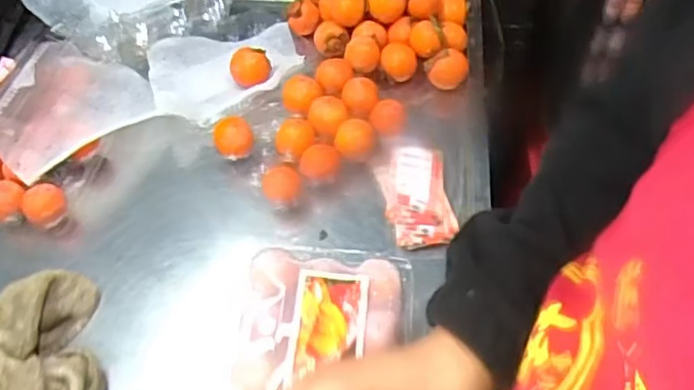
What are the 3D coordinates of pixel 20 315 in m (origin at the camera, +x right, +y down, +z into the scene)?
(-0.257, 0.095, 0.511)

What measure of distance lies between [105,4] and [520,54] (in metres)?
0.579

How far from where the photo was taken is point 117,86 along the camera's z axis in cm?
74.6

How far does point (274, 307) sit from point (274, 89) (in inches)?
12.09

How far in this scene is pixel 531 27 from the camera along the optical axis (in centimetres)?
93.5

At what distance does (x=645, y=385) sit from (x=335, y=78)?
57.4cm

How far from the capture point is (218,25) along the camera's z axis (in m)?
0.835

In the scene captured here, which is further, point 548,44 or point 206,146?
point 548,44

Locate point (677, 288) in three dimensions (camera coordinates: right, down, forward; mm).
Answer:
(107, 30, 209)

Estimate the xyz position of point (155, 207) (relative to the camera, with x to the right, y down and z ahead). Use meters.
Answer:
(-0.202, 0.013, 0.686)

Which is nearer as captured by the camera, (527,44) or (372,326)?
(372,326)

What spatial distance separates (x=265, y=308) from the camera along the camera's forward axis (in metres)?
0.518

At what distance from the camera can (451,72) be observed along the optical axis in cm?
75.4

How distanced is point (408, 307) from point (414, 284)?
30mm

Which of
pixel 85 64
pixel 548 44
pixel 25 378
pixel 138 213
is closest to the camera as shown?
pixel 25 378

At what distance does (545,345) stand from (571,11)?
2.401 feet

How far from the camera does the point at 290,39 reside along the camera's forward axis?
0.805 metres

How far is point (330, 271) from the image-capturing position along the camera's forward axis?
1.746 feet

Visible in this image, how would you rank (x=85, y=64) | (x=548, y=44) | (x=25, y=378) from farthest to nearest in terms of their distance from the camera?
1. (x=548, y=44)
2. (x=85, y=64)
3. (x=25, y=378)

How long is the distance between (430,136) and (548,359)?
0.471 m

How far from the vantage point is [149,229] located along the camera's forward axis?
68.2 cm

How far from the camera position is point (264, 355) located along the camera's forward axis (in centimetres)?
51.9

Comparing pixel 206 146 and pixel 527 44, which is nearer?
pixel 206 146
